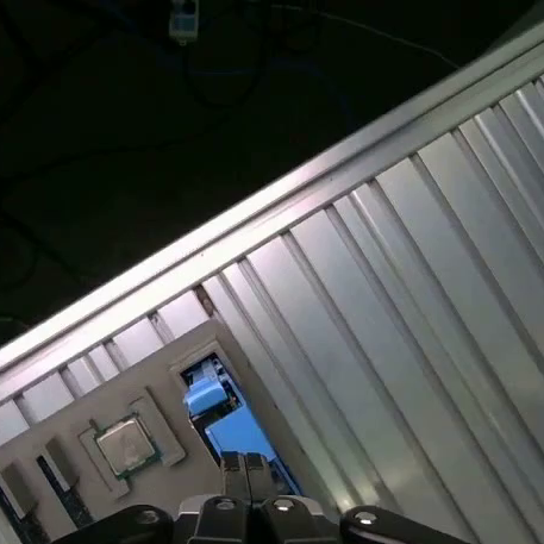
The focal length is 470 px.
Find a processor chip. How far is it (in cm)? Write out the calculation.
Position in the image: (124, 443)
Opposite edges: (114, 425), (139, 468)
Size in the image = sqrt((139 - 114)^2 + (468 - 425)^2) = 50 px
Real size: about 3.5 cm
Distance = focal length * real size / size in the image = 470 * 3.5 / 50 = 32.9 cm
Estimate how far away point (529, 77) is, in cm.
37.4
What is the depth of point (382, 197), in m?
0.369
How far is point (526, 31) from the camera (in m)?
0.375
